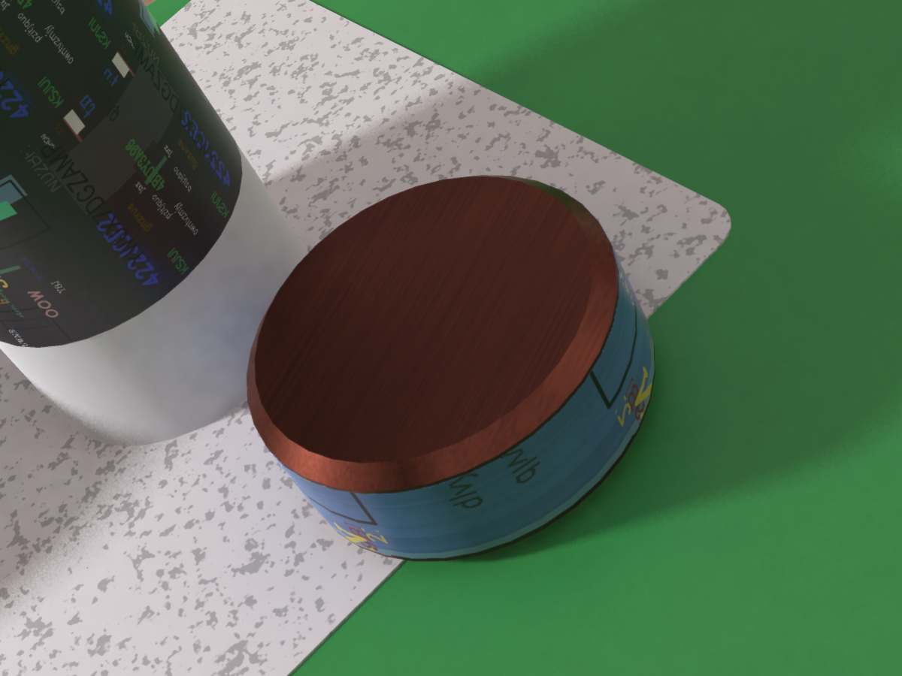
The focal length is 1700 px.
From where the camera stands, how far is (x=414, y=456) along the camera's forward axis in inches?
13.10

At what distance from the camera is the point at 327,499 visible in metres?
0.349

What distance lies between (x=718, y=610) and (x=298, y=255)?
151mm

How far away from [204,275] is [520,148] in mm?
92

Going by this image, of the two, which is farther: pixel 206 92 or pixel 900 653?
pixel 206 92

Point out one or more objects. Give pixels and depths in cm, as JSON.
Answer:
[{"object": "can", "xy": [453, 367], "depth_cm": 34.4}]

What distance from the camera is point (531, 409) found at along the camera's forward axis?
1.086 ft

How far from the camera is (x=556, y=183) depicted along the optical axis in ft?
1.374

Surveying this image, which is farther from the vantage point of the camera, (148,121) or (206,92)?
(206,92)

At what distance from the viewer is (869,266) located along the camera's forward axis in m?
0.366

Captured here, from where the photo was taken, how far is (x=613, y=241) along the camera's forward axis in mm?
399

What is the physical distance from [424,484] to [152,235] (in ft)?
0.297

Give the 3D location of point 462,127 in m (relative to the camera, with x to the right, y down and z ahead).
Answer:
(0.003, -0.055, 0.446)

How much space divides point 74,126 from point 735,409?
0.491ft

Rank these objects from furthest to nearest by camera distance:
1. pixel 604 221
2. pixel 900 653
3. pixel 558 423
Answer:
pixel 604 221 > pixel 558 423 > pixel 900 653

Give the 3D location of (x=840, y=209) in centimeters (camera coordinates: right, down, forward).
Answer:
(8.7, -2.9, 37.9)

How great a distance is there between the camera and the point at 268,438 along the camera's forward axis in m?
0.355

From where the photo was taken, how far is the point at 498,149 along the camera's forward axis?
1.428ft
